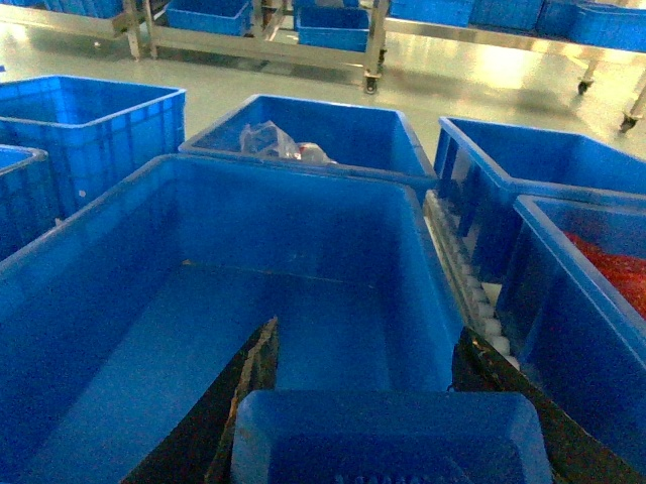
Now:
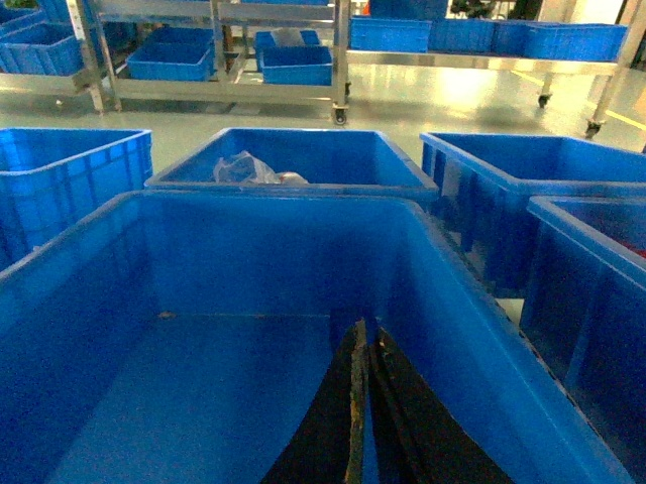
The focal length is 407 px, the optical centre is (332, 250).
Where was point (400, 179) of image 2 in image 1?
[408, 164]
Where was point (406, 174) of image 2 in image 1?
[413, 161]
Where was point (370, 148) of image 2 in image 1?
[388, 129]
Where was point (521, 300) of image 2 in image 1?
[499, 286]
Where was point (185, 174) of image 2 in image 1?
[214, 139]
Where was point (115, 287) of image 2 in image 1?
[149, 236]
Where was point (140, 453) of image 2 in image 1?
[161, 370]
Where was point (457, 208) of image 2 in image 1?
[462, 193]
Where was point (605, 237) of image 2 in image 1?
[567, 240]
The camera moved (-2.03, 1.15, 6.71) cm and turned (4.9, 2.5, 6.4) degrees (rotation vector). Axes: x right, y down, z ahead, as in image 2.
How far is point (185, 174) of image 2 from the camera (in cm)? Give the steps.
Match in image 1: (214, 139)
Lens distortion: small
Without the rotation = (214, 139) rotated by (-4.9, -2.5, -6.4) degrees = (187, 189)
Disparity in y = 189 - 174 = 15 px
Pixels from centre = 189 - 250 = -61 px
Depth = (focal length * move down - pixels from centre * move ahead) / disparity = (407 * 1.15 - (-61) * 6.71) / 15 = (468.05 - (-409.31)) / 15 = 877.36 / 15 = 58.5 cm
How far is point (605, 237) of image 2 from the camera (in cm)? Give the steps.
Match in image 1: (567, 240)
Lens distortion: small
Without the rotation = (567, 240) rotated by (-4.9, -2.5, -6.4) degrees = (543, 250)
Disparity in x = 543 - 605 = -62 px
Pixels from centre = 543 - 332 = 211 px
Depth = (focal length * move right - pixels from centre * move ahead) / disparity = (407 * (-2.03) - 211 * 6.71) / (-62) = (-826.21 - 1415.81) / (-62) = -2242.02 / (-62) = 36.2 cm
